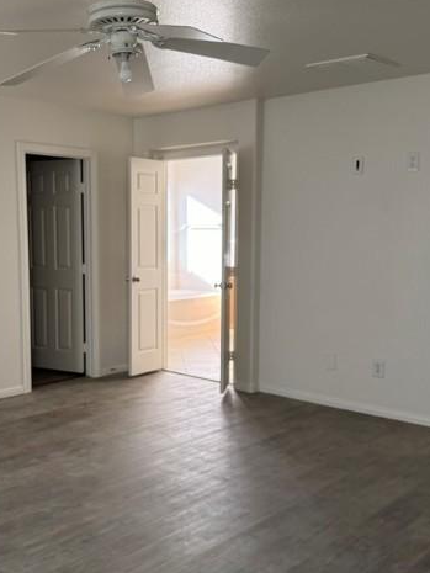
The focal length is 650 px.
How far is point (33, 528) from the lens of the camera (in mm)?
3080

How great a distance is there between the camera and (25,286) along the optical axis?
18.0ft

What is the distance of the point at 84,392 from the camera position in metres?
5.64

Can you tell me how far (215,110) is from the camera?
19.1 feet

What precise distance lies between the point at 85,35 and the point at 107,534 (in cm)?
261

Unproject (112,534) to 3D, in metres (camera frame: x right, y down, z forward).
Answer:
(-0.49, 1.18, 3.03)

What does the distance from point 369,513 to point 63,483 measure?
5.49ft

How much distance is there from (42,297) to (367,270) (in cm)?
327

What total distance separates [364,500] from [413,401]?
5.10ft

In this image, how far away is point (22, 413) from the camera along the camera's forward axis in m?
4.97

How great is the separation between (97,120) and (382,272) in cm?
296

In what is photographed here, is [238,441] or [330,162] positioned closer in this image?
[238,441]

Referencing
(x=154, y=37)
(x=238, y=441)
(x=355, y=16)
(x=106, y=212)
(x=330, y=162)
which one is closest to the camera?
(x=154, y=37)

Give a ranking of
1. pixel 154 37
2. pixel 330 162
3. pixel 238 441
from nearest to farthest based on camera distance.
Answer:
pixel 154 37
pixel 238 441
pixel 330 162

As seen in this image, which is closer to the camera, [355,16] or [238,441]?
[355,16]

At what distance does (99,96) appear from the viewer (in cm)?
525

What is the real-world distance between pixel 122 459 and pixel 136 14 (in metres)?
2.60

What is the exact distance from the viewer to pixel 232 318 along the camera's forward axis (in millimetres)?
6123

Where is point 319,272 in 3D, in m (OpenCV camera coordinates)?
(0.84, -0.11, 5.33)

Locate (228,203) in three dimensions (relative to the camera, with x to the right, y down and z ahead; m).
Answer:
(0.11, -0.71, 5.58)

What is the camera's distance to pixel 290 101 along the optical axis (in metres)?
5.42

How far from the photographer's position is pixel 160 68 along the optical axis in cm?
427
